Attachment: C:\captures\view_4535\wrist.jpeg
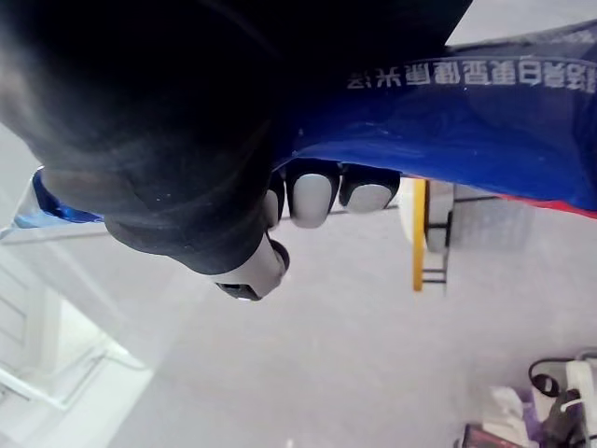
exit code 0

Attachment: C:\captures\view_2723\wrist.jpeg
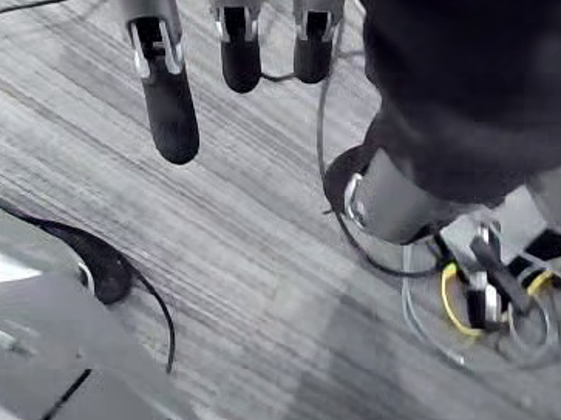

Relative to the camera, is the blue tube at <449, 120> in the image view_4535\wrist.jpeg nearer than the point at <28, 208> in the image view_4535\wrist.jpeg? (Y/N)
Y
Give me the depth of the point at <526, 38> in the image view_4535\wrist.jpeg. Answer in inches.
Looking through the camera, the point at <526, 38> in the image view_4535\wrist.jpeg is about 2.5 in away.
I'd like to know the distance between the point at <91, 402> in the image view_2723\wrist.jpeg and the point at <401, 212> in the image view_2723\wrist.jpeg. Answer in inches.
The real-world distance between the point at <91, 402> in the image view_2723\wrist.jpeg and the point at <401, 212> in the image view_2723\wrist.jpeg is approximately 4.6 in.
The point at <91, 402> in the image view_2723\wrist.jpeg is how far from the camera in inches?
The scene depth at the point at <91, 402> in the image view_2723\wrist.jpeg is 5.4 in.
